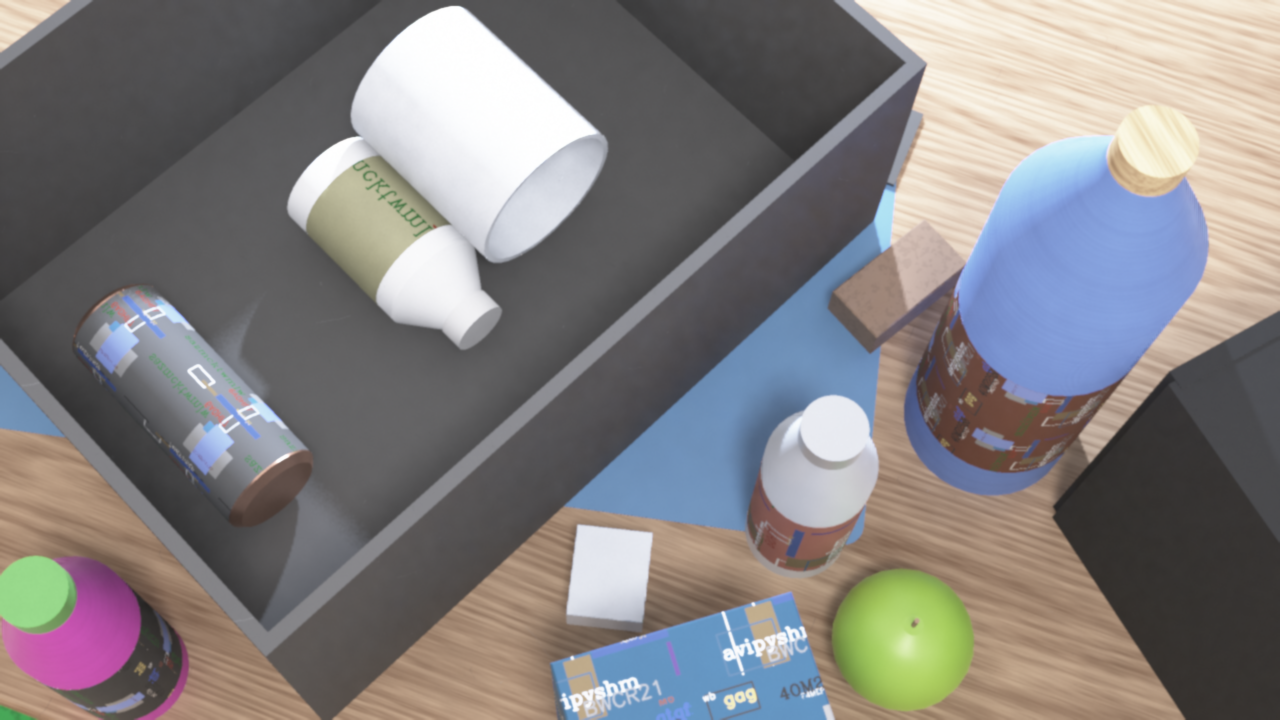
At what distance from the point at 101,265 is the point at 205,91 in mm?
110

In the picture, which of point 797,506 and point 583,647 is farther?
point 583,647

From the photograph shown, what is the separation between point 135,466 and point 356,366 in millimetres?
125

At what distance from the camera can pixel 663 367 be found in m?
0.862

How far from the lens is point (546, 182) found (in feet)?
3.112

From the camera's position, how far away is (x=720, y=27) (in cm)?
94.3

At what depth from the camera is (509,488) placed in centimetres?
81.0

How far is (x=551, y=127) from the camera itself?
874 mm

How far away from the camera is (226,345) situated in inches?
37.06

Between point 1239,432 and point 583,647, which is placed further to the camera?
point 583,647

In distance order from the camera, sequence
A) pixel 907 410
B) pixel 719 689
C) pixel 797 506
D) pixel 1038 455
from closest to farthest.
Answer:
pixel 719 689 < pixel 797 506 < pixel 1038 455 < pixel 907 410

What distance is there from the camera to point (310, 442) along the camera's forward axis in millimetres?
923

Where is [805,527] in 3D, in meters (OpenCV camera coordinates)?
(0.077, 0.078, 0.817)

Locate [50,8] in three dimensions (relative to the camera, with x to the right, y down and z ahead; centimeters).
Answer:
(-34.1, -20.3, 101.7)

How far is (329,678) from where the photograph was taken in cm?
81.4

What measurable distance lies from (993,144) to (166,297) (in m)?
0.467

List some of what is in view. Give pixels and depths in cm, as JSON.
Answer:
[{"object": "box", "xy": [896, 286], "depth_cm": 93.8}]

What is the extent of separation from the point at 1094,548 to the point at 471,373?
0.335 meters
